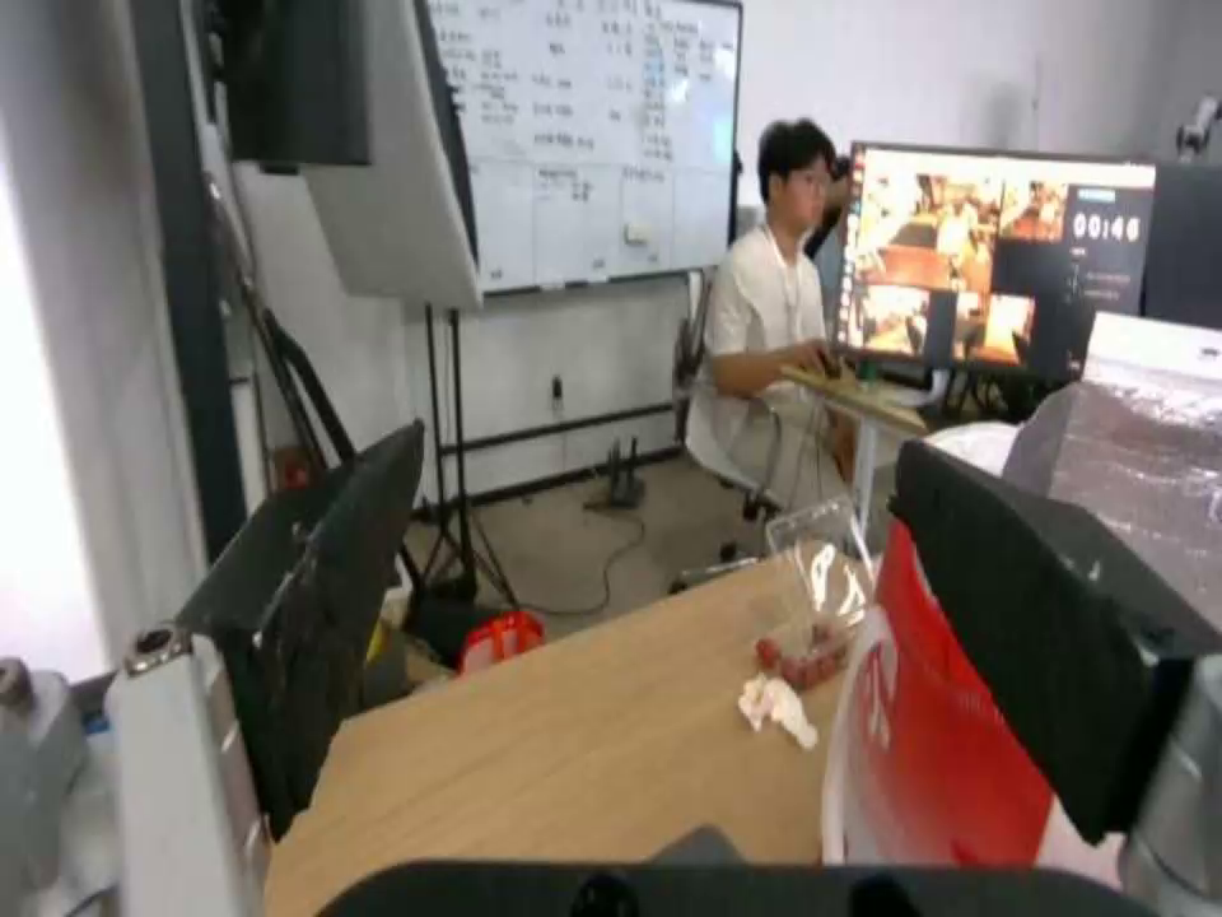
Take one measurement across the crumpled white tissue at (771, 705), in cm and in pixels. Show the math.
Physical size ~ 7.1 cm
Edge pixels: (741, 694), (808, 719)
Size in the image = sqrt((808 - 741)**2 + (719 - 694)**2) = 72 px
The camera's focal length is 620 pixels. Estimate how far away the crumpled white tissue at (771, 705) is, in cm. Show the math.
Distance = focal length * physical size / size in the image = 620 * 7.1 / 72 = 61.1 cm
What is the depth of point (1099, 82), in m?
4.418
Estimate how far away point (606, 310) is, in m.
3.230
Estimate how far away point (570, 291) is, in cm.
308.5
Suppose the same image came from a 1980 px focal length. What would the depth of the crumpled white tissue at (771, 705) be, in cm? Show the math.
Distance = focal length * physical size / size in the image = 1980 * 7.1 / 72 = 195.2 cm
